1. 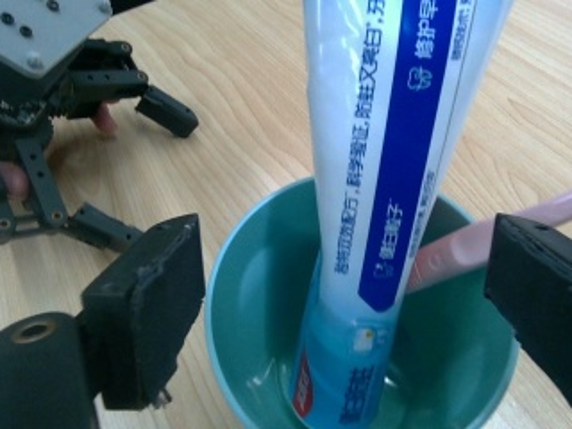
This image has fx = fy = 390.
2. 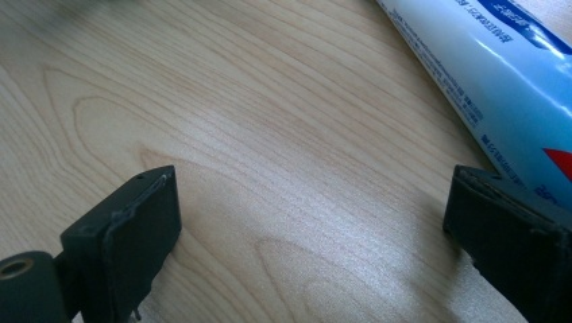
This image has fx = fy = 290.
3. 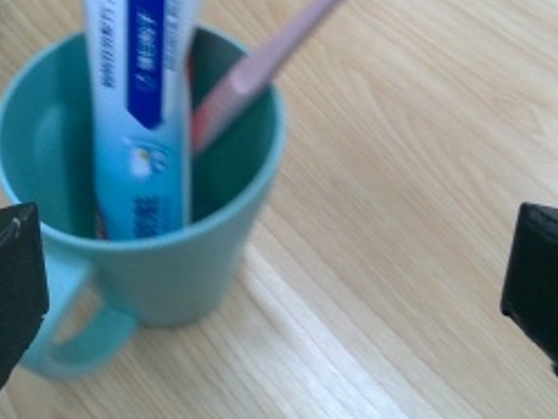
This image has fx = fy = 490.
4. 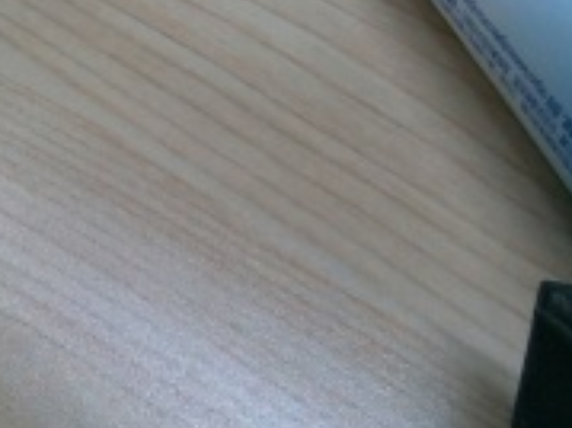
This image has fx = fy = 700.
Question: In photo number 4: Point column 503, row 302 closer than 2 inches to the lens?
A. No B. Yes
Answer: A

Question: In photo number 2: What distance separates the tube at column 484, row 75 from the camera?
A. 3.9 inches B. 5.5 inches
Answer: A

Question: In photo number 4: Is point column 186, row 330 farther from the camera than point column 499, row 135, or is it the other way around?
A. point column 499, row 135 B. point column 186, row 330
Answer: A

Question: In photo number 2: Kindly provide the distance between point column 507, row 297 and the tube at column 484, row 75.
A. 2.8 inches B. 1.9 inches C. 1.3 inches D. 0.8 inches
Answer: A

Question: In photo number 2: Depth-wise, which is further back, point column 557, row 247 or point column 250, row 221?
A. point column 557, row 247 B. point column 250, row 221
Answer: B

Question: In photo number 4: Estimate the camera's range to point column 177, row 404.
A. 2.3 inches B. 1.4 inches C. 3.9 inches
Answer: C

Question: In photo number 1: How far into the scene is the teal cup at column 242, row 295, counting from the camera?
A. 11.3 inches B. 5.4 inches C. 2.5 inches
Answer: B

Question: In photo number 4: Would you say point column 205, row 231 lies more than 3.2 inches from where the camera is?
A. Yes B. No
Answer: A

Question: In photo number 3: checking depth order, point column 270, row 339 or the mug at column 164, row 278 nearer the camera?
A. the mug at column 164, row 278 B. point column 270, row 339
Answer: A

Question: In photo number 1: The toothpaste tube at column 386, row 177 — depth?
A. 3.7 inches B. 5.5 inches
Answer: A

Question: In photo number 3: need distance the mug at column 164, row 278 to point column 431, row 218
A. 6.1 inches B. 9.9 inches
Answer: A

